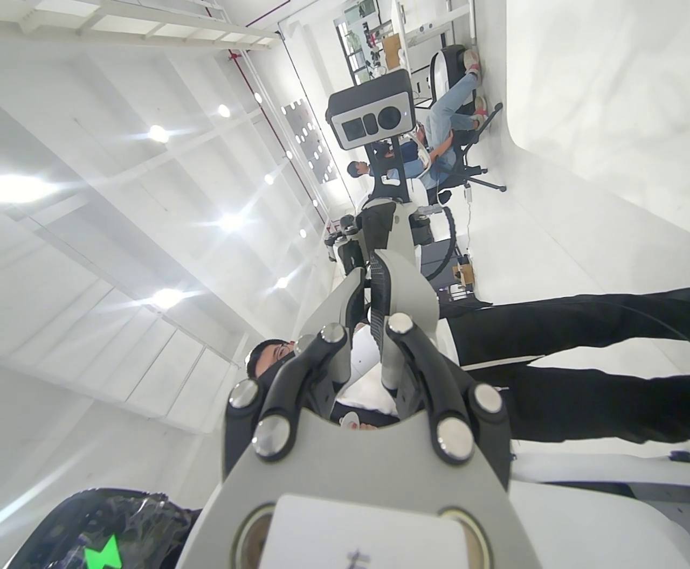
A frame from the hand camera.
The distance between the lens and the spot at (385, 54) is 2.26 meters.
The distance from the spot at (385, 54) to the spot at (101, 186) is 4.06 meters.
The depth at the spot at (101, 186) is 3.30 meters.
The camera's distance to the spot at (533, 283) comes out to 2.13 meters.
Measured from the camera, the spot at (326, 314) is 0.10 meters away.
Between the spot at (255, 108) and the spot at (376, 111), the distance is 7.42 meters.
The front-to-back separation from the spot at (376, 111) back to the spot at (255, 108) is 5.76 meters.
Measured from the camera, the spot at (262, 123) is 6.03 meters away.
